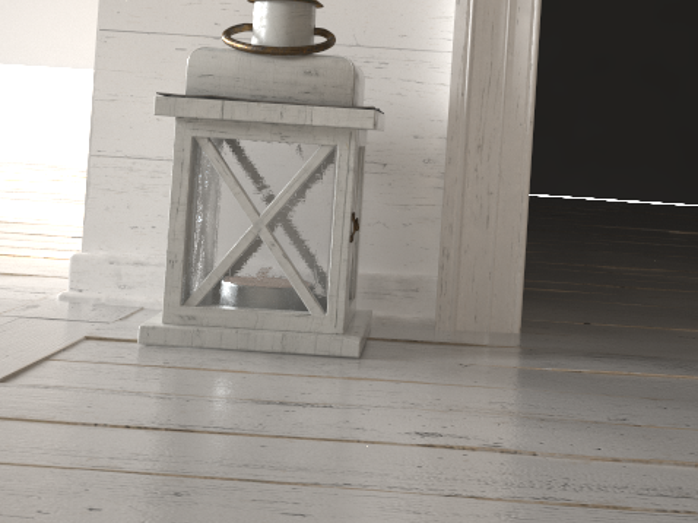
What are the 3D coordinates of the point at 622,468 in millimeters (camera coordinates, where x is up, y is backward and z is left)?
(-189, -1194, -251)

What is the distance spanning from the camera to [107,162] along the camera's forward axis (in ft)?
6.74

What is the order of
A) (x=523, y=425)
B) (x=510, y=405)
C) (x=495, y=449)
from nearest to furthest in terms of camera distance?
(x=495, y=449)
(x=523, y=425)
(x=510, y=405)

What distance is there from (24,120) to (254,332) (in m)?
6.83

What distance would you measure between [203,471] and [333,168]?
2.24 ft

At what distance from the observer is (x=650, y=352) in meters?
1.87

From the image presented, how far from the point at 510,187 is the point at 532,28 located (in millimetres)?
248

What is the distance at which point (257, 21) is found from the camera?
178cm

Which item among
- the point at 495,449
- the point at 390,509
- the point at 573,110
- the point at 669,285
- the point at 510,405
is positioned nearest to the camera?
the point at 390,509

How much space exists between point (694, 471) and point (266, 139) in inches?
29.4

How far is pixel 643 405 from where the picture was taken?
4.86 ft

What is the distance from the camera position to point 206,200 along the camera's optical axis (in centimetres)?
174

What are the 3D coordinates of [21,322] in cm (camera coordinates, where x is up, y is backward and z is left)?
(-8, -184, 45)

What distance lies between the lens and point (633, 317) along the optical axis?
2258 millimetres

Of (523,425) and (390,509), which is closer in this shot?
(390,509)

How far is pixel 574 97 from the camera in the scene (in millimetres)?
7876

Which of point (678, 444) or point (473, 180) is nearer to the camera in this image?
point (678, 444)

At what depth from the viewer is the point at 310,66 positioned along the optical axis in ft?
5.57

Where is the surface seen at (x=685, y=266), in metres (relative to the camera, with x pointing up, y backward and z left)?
(-0.02, -3.37, -0.89)

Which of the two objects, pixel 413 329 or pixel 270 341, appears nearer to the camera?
pixel 270 341

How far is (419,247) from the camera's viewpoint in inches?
79.6

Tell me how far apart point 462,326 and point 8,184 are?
375 centimetres

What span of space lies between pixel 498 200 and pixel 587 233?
259cm
